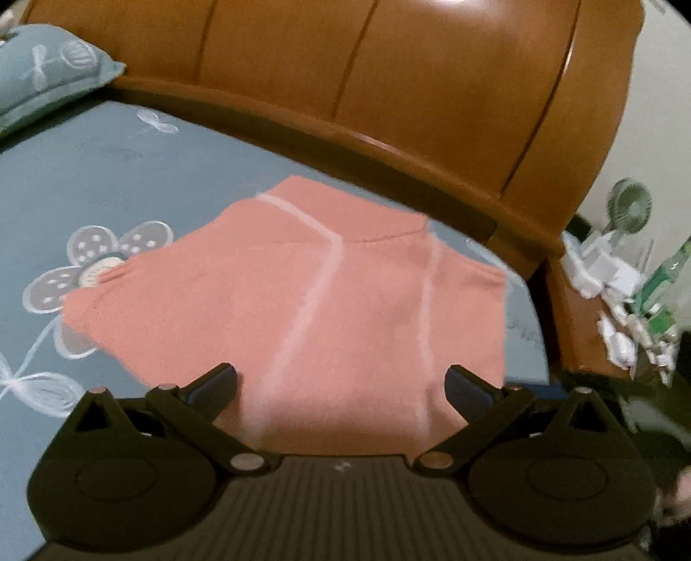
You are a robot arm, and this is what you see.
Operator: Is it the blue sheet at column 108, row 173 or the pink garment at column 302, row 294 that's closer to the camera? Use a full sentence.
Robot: For the blue sheet at column 108, row 173 versus the pink garment at column 302, row 294, closer to the camera is the pink garment.
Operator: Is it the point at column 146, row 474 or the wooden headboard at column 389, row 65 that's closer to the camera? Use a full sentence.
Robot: For the point at column 146, row 474 versus the wooden headboard at column 389, row 65, closer to the camera is the point at column 146, row 474.
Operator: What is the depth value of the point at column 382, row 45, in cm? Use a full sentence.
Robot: The camera sees the point at column 382, row 45 at a depth of 33.4 cm.
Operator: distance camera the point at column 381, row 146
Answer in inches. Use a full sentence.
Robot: In camera coordinates, the point at column 381, row 146 has a depth of 15.9 in.
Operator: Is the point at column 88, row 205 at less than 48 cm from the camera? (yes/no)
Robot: yes
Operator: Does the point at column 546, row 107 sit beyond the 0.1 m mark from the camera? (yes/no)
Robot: yes
